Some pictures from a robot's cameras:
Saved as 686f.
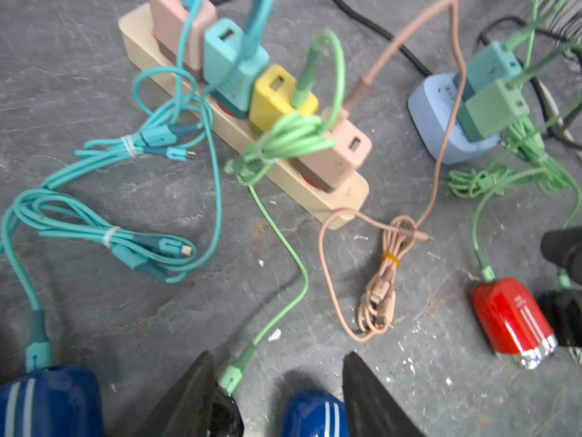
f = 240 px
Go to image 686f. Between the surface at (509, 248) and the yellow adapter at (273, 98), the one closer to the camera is the yellow adapter at (273, 98).
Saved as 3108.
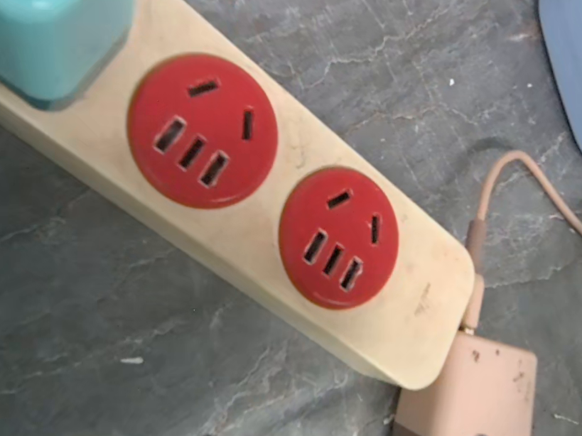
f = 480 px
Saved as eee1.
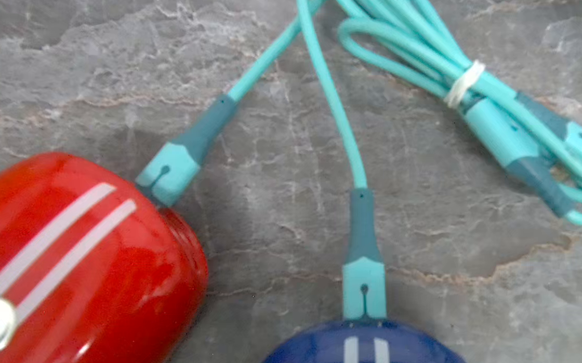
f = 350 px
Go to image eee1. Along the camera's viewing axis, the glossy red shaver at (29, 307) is 81 mm out.
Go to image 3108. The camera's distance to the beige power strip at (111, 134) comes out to 114 mm.
